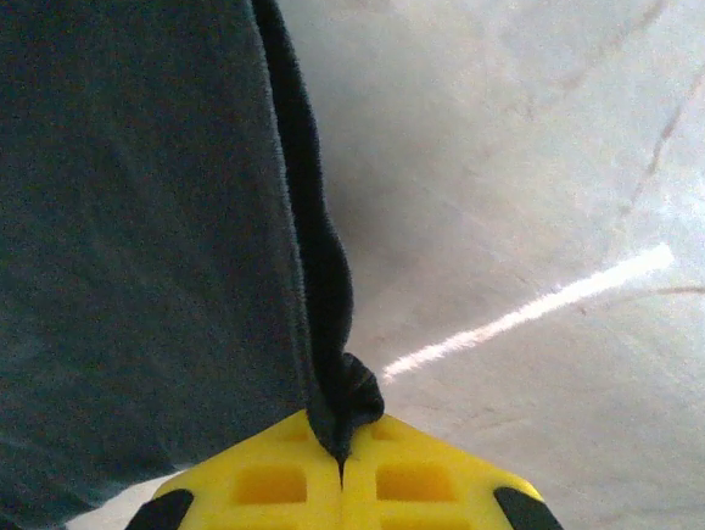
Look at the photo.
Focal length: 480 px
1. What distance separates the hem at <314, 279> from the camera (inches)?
About 5.9 in.
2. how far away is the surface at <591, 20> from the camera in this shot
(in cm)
About 10.6 cm.
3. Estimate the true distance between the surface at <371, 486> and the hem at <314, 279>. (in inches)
About 3.5 in.
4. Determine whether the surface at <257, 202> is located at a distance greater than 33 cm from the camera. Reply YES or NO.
NO.
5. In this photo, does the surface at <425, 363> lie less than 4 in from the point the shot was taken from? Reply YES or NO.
NO.
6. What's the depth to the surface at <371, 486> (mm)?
About 66 mm.
